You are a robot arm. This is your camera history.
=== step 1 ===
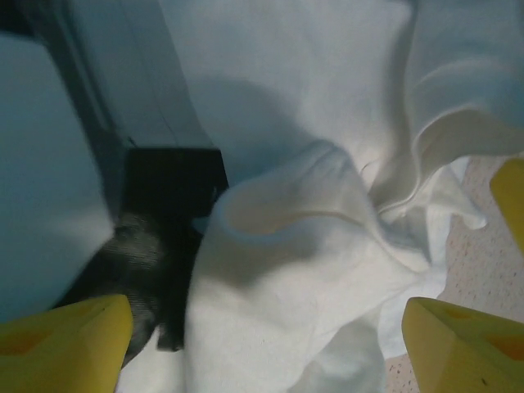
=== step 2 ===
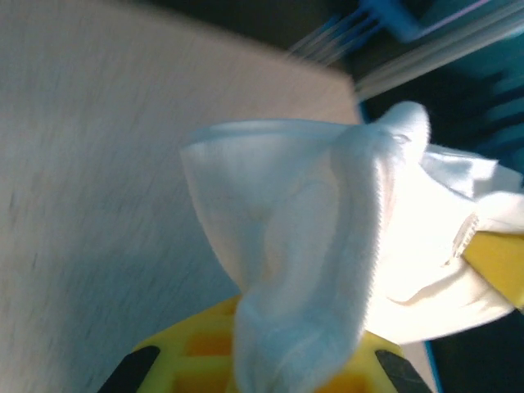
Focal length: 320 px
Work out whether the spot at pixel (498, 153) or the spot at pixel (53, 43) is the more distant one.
The spot at pixel (498, 153).

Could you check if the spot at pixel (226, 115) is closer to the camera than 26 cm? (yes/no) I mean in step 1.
Yes.

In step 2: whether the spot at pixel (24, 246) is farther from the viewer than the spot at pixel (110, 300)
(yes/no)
No.

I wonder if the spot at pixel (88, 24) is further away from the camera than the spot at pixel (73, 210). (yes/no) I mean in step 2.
Yes.

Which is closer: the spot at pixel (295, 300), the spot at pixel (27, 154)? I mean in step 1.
The spot at pixel (27, 154).

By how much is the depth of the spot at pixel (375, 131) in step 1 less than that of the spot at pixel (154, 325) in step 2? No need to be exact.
9 cm.

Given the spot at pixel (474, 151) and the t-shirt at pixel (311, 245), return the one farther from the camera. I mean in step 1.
The spot at pixel (474, 151).

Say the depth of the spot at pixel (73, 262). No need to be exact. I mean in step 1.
10 cm.

